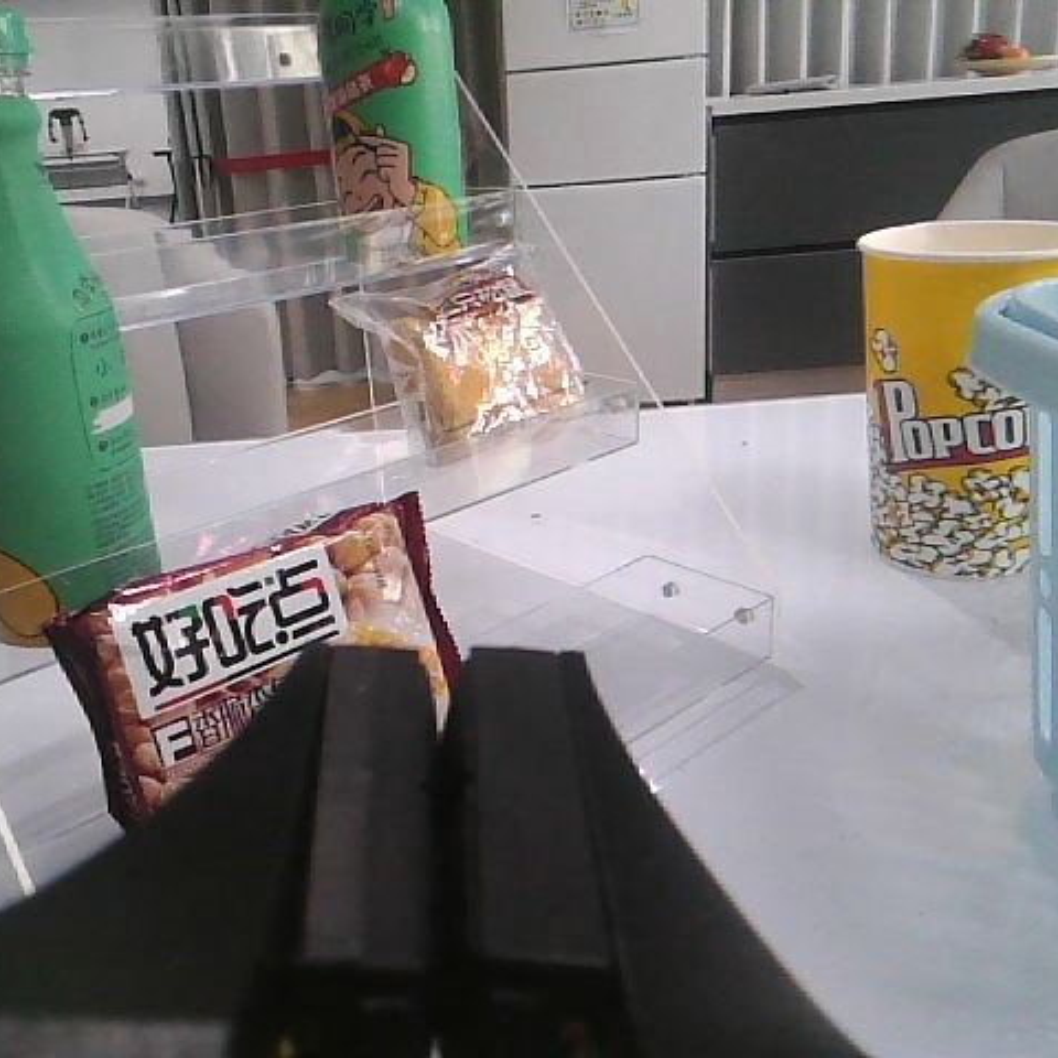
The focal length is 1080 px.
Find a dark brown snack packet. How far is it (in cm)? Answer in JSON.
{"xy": [175, 660], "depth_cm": 34.8}
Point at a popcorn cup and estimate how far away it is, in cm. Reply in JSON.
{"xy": [951, 441], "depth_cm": 55.9}
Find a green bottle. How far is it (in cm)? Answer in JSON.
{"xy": [14, 329], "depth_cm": 34.2}
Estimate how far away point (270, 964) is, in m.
0.069
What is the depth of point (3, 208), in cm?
34.1
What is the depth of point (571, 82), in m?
3.374
